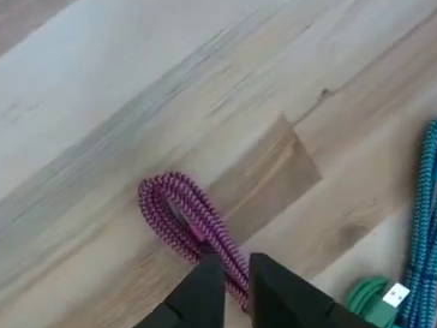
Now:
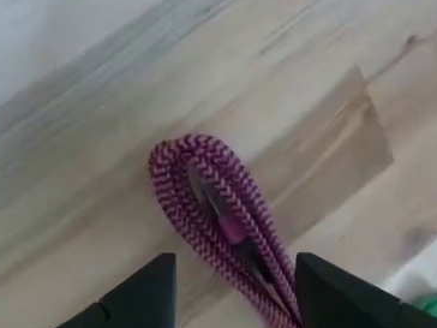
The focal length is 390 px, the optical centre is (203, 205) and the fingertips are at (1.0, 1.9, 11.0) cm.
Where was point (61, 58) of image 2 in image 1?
[84, 131]
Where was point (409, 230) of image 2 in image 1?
[344, 227]
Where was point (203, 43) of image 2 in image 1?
[172, 112]
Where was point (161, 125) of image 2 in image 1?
[148, 166]
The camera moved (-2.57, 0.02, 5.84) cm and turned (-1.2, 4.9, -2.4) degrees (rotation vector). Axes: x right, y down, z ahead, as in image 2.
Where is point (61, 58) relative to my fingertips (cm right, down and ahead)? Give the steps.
In image 1: (84, 131)
Lens distortion: small
Without the rotation = (84, 131) rotated by (1.2, -4.9, 2.4) degrees = (49, 114)
Shift in y = 114 − 58 = 56 px
Pixels from centre = 114 − 205 = -91 px
Depth = (focal length × move down − pixels from centre × move ahead) / shift = (390 × 0.02 − (-91) × 5.84) / 56 = (7.8 − (-531.44)) / 56 = 539.24 / 56 = 9.6 cm
Right of the camera = (x − centre x) × depth / focal length = (61 − 203) × 9.6 / 390 = -3.5 cm
Down from the camera = (y − centre y) × depth / focal length = (58 − 205) × 9.6 / 390 = -3.6 cm
Offset = (right, down, depth) − fingertips = (-3.5, -3.6, 9.6) − (1.0, 1.9, 11.0) = (-4.5, -5.5, -1.4) cm
Between the fingers? no
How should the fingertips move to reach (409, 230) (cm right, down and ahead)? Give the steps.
In image 1: (344, 227)
Lens distortion: small
Without the rotation = (344, 227) rotated by (1.2, -4.9, 2.4) degrees = (306, 223)
Shift in x = 306 − 409 = -103 px
Pixels from centre = 306 − 203 = 103 px
Depth = (focal length × move right − pixels from centre × move ahead) / shift = (390 × (-2.57) − 103 × 5.84) / (-103) = (-1002.3 − 601.52) / (-103) = -1603.82 / (-103) = 15.6 cm
Right of the camera = (x − centre x) × depth / focal length = (409 − 203) × 15.6 / 390 = 8.2 cm
Down from the camera = (y − centre y) × depth / focal length = (230 − 205) × 15.6 / 390 = 1.0 cm
Offset = (right, down, depth) − fingertips = (8.2, 1.0, 15.6) − (1.0, 1.9, 11.0) = (7.2, -0.9, 4.6) cm
Between the fingers? no
